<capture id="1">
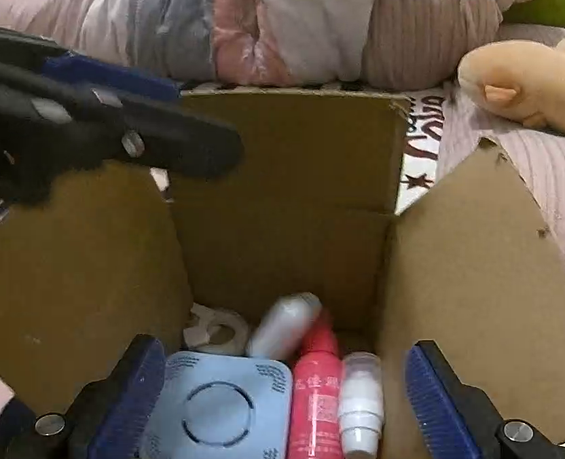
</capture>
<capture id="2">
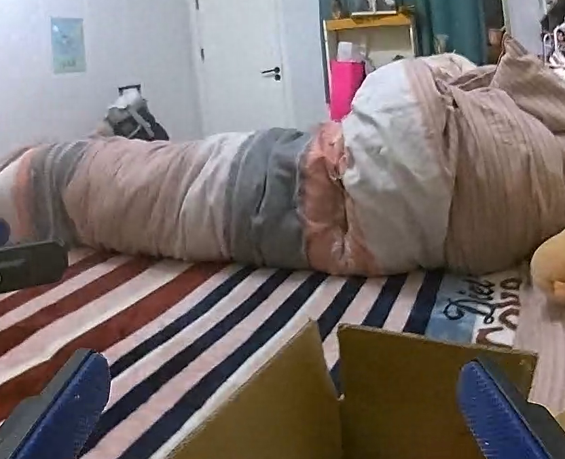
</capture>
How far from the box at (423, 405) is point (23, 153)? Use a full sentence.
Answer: The estimated distance from the box at (423, 405) to point (23, 153) is 109.0 centimeters.
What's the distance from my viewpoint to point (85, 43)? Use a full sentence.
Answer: The distance between the lens and point (85, 43) is 255.1 centimeters.
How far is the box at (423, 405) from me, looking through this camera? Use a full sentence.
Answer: Seen from the camera, the box at (423, 405) lies at a depth of 24.5 centimeters.
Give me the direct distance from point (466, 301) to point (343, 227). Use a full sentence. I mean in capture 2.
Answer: The segment joining point (466, 301) and point (343, 227) has a length of 24.1 centimeters.
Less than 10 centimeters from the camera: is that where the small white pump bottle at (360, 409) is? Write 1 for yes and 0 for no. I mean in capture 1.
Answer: 0
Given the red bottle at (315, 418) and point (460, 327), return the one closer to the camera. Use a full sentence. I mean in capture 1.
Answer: From the camera's viewpoint, the closer of the red bottle at (315, 418) and point (460, 327) is point (460, 327).
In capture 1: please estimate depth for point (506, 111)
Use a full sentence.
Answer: Seen from the camera, point (506, 111) lies at a depth of 38.6 centimeters.
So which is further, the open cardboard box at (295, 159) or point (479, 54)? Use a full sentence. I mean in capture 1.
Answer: Between point (479, 54) and the open cardboard box at (295, 159), the one that lies farther from the camera is point (479, 54).
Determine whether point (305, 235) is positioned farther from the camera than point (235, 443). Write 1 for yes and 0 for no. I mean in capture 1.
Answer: 1
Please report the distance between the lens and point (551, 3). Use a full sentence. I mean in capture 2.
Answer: The estimated depth of point (551, 3) from the camera is 168.9 centimeters.
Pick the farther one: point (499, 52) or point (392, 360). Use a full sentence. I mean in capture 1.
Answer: Looking at point (499, 52) and point (392, 360), the one further back is point (499, 52).
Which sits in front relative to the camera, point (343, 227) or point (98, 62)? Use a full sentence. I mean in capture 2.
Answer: Looking at point (343, 227) and point (98, 62), what sits nearer the lens is point (343, 227).
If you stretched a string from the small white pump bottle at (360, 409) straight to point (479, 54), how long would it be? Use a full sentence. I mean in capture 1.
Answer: The actual distance between the small white pump bottle at (360, 409) and point (479, 54) is close to 40.6 centimeters.
